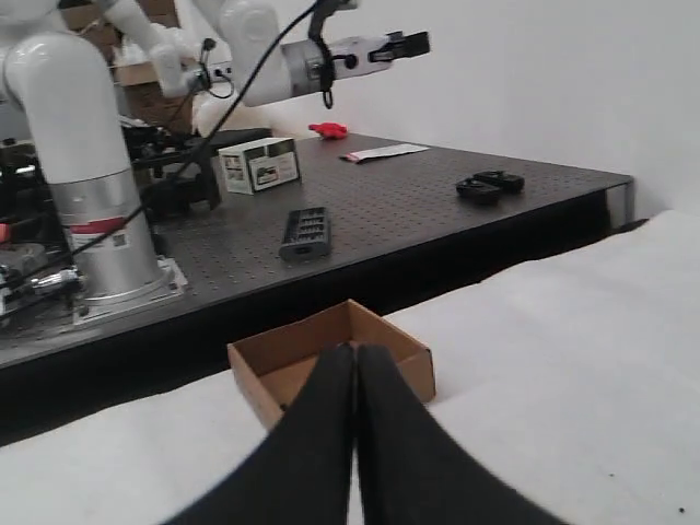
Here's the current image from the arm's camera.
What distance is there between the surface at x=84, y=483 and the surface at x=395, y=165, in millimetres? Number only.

896

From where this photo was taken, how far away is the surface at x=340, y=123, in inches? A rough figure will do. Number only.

70

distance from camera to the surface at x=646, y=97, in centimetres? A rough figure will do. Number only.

83

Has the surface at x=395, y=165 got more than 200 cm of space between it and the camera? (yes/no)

No

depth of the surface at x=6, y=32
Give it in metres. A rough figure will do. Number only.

0.58

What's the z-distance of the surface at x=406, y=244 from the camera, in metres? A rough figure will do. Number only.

0.72

